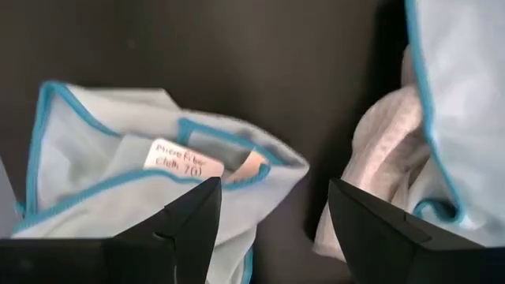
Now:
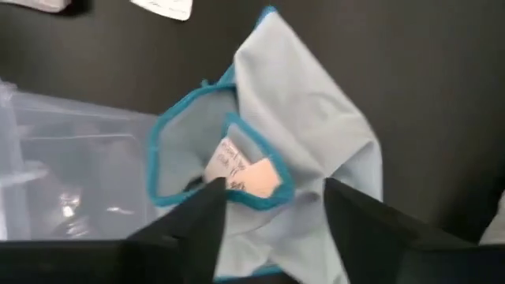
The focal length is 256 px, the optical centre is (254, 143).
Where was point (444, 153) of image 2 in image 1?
[305, 102]
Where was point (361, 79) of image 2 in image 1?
[217, 35]
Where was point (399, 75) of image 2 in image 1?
[254, 28]
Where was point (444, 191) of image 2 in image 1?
[310, 138]
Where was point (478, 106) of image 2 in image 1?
[326, 53]
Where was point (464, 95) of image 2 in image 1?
[313, 43]
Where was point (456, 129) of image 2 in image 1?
[312, 78]
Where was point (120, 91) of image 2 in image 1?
out of view
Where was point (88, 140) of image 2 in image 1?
out of view
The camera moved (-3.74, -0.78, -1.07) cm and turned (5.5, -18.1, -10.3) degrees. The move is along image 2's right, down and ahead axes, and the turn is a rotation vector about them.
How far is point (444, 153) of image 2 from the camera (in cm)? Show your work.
Match in image 1: (305, 102)
Lens distortion: small
Corrected for the turn = (305, 102) rotated by (-5.5, 18.1, 10.3) degrees = (402, 142)
Parallax in x = 402 − 444 = -42 px
Pixels from centre = 402 − 254 = 148 px
Depth = (focal length × move right − pixels from centre × move ahead) / parallax = (256 × (-3.74) − 148 × (-1.07)) / (-42) = (-957.44 − (-158.36)) / (-42) = -799.08 / (-42) = 19.0 cm
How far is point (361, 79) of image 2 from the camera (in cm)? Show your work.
Match in image 1: (217, 35)
Lens distortion: small
Corrected for the turn = (217, 35) rotated by (-5.5, 18.1, 10.3) degrees = (316, 64)
Parallax in x = 316 − 361 = -45 px
Pixels from centre = 316 − 254 = 62 px
Depth = (focal length × move right − pixels from centre × move ahead) / parallax = (256 × (-3.74) − 62 × (-1.07)) / (-45) = (-957.44 − (-66.34)) / (-45) = -891.1 / (-45) = 19.8 cm
